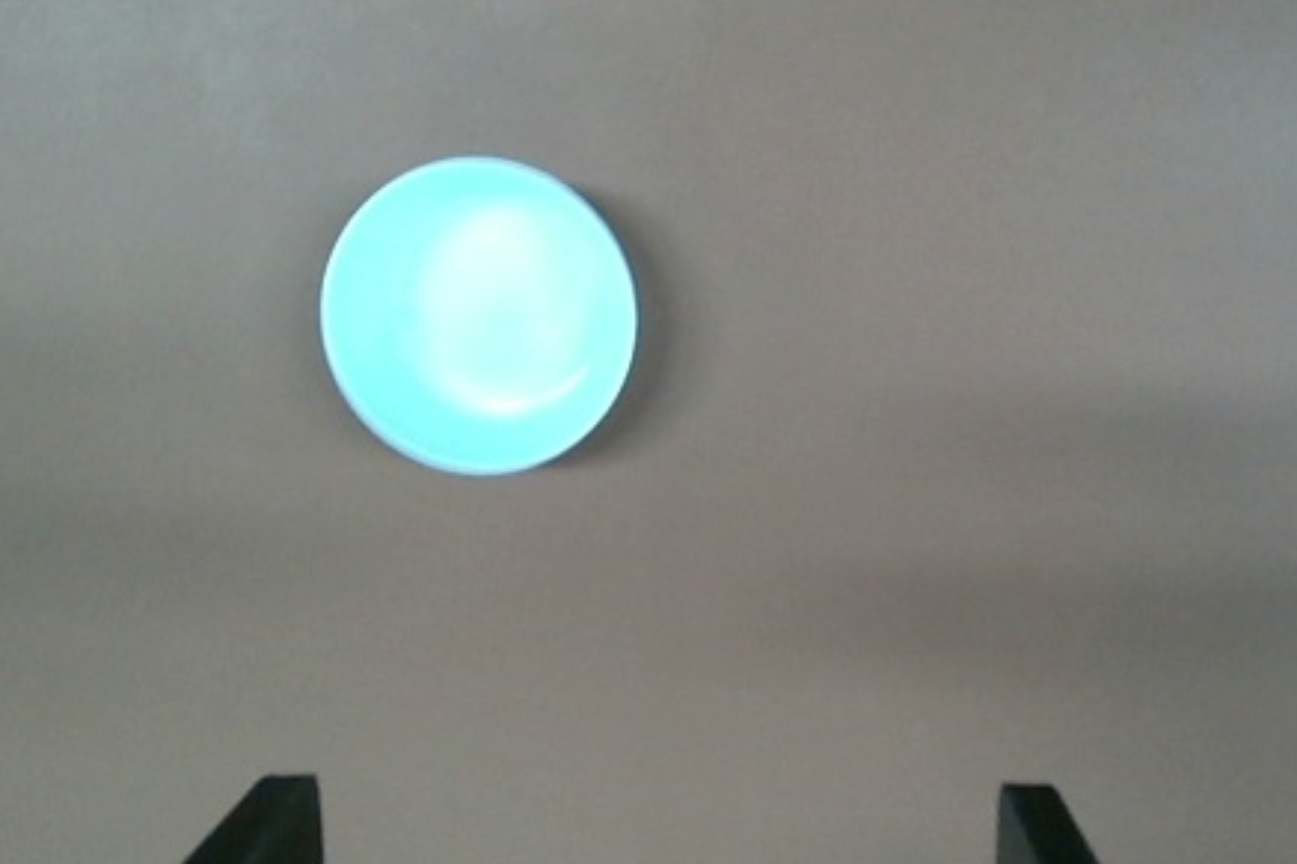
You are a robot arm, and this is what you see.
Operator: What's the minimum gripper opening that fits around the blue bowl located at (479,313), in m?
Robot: approximately 0.124 metres
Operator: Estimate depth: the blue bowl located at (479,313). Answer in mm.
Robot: approximately 475 millimetres
